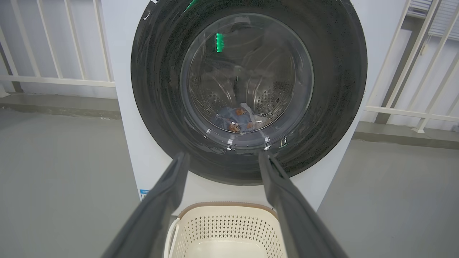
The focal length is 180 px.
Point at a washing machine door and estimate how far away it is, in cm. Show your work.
Position in the image: (157, 90)
Edges: (133, 92), (362, 92)
Apparent size = 362 − 133 = 229 px
Real size ≈ 46.7 cm
Depth = focal length × real size / apparent size = 180 × 46.7 / 229 = 36.7 cm
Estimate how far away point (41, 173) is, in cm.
70.0
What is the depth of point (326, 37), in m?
0.314
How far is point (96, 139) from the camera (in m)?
0.945
